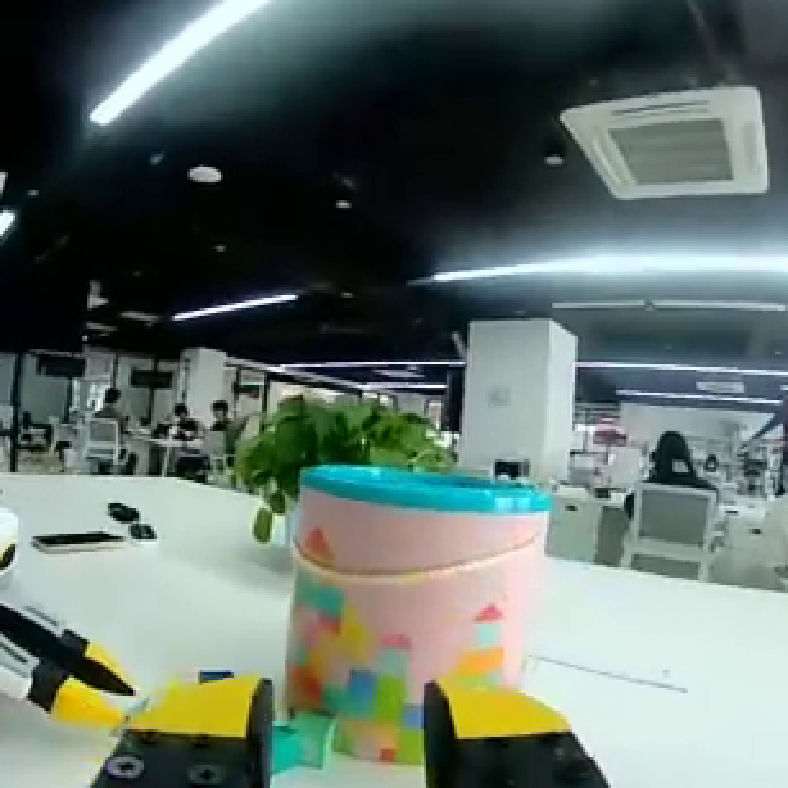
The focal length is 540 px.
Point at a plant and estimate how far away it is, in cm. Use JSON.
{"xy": [324, 442], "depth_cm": 77.4}
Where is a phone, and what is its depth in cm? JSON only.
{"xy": [80, 542], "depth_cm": 83.6}
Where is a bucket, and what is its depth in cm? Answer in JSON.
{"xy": [401, 596], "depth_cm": 33.0}
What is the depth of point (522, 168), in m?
2.73
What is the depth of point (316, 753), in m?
0.32
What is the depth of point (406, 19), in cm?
174.9
